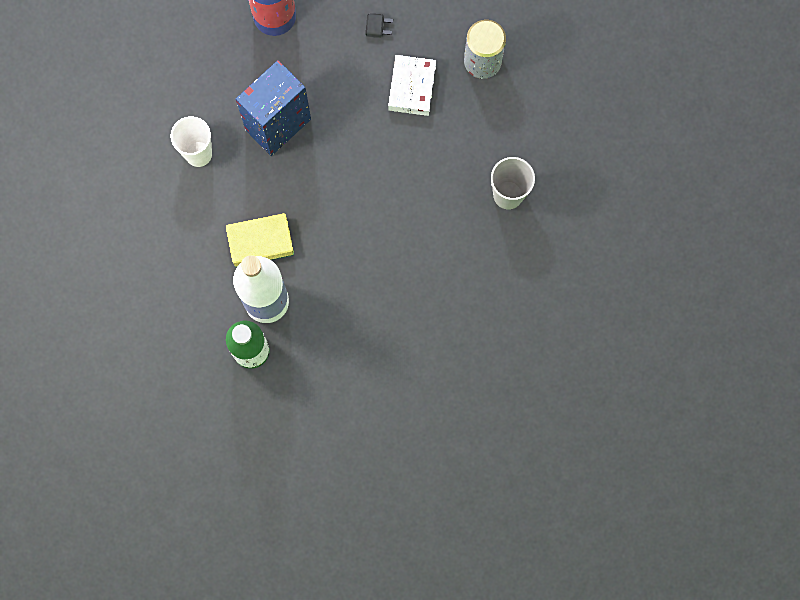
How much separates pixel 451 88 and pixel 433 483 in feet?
2.250

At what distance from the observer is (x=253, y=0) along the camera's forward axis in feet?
8.809

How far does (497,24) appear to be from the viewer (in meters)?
2.706

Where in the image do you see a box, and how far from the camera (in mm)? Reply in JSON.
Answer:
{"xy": [412, 85], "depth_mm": 2783}

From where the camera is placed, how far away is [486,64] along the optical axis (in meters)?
2.736

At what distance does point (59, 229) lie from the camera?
2765 mm

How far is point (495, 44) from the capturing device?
2.699m

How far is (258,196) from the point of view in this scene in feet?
9.109

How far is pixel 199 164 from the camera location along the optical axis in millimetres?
2765

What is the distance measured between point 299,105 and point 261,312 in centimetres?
35.1

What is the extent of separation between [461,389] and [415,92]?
517mm

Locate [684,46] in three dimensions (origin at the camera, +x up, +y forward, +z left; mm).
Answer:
(444, 2827, -498)

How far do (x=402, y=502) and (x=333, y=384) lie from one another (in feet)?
0.751

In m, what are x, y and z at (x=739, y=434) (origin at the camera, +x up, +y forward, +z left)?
(-0.225, 2.703, -0.568)

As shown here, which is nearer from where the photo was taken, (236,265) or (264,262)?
(264,262)

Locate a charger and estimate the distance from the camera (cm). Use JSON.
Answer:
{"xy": [376, 25], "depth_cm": 281.4}

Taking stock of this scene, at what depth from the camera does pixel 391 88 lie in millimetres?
2782
